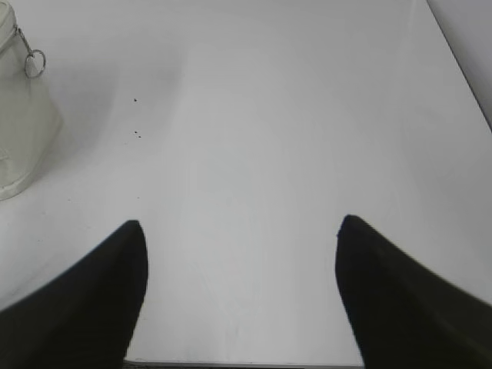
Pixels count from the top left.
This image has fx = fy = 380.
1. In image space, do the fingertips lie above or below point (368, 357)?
The fingertips appear above point (368, 357) in the image.
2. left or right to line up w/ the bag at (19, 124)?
Left, judging by the image.
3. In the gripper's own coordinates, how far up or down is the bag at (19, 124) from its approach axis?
You'd move 3.3 cm down.
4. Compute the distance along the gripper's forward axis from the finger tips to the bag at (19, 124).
24.3 cm from the fingertips.
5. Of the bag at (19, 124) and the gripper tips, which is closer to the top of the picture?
The bag at (19, 124) is closer to the top edge than the gripper tips.
